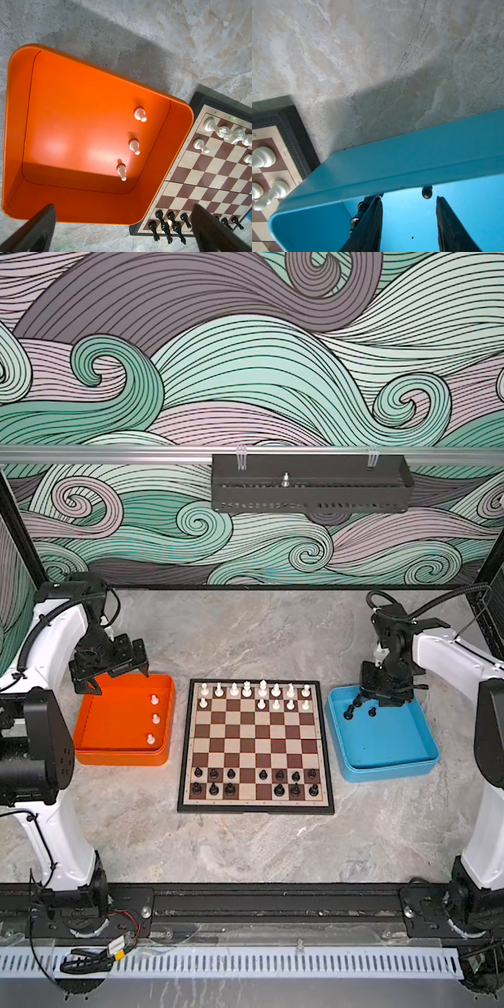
1. Guess how far the spot at pixel (x=308, y=71) is from the lens. Give it in cm. A rough figure will do.
13
2. Quick one: depth of the spot at pixel (x=260, y=99), in cm? A rough figure will do.
15
3. Is it the black pawn at pixel (x=426, y=192) or the spot at pixel (x=431, y=235) that's closer to the camera?
black pawn at pixel (x=426, y=192)
